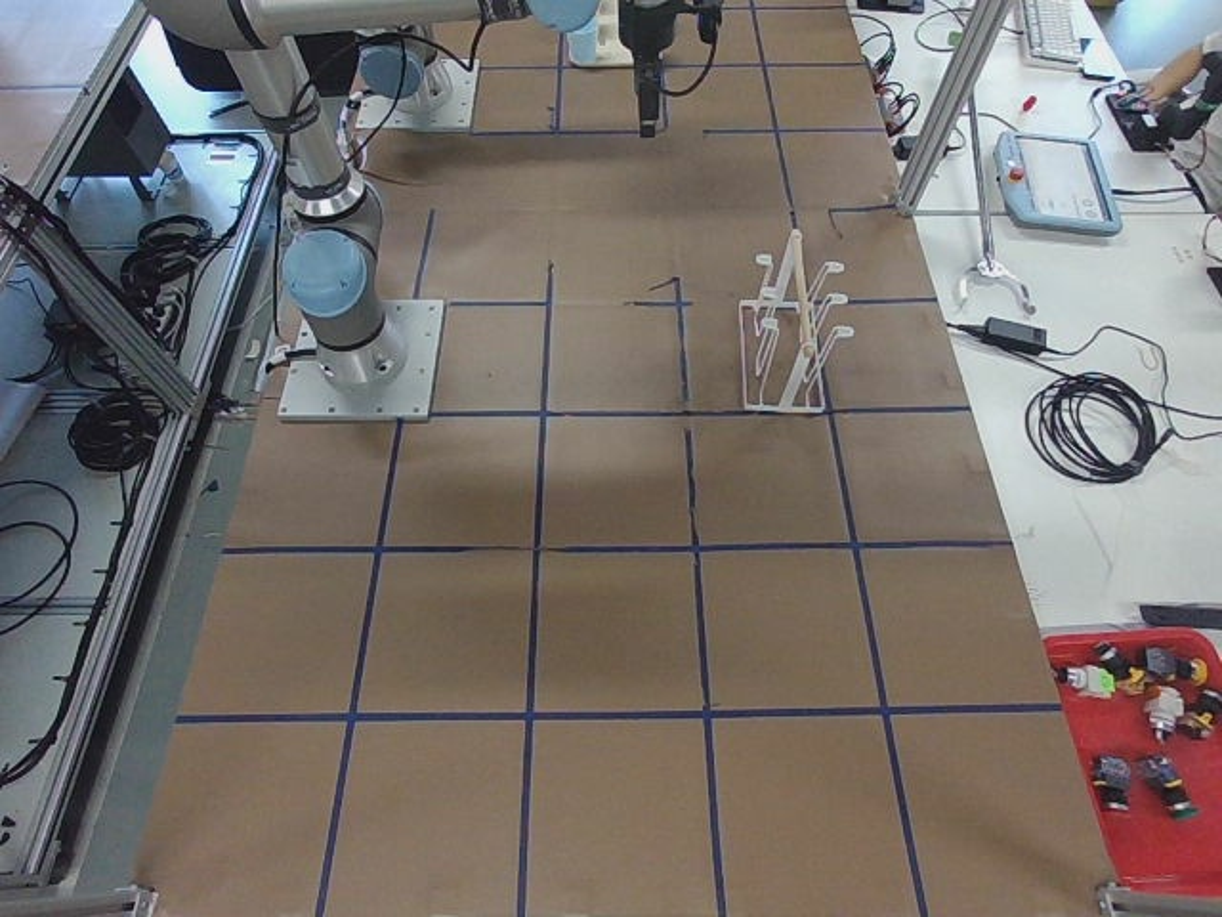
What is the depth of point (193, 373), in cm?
202.0
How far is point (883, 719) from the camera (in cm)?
93.9
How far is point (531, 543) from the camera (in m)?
1.066
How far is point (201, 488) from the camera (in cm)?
202.4
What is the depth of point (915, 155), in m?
1.316
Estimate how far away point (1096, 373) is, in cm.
129.6
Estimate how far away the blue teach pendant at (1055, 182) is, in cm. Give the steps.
Physical size ≈ 23.9 cm
Endpoints: (998, 177), (1112, 188)
Apparent size = √((1112 − 998)² + (188 − 177)²) = 115 px
Focal length ≈ 700 px
Depth = focal length × physical size / apparent size = 700 × 23.9 / 115 = 145.5 cm
